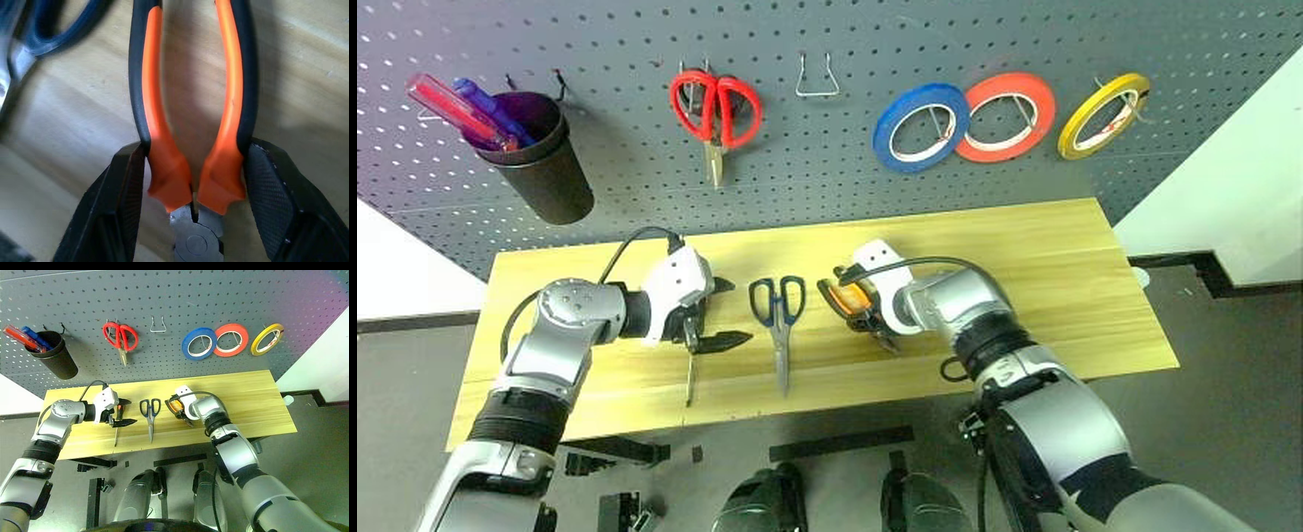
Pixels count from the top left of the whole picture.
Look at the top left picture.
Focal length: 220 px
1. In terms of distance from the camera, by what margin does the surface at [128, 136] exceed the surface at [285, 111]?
0.8 inches
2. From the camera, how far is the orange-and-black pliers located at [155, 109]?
3.4 inches
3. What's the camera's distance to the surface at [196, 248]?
3.6 inches
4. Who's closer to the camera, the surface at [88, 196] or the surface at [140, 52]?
the surface at [88, 196]
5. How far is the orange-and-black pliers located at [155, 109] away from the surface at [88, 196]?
1.6 inches
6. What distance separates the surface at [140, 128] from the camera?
3.5 inches
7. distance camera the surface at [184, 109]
4.2 inches
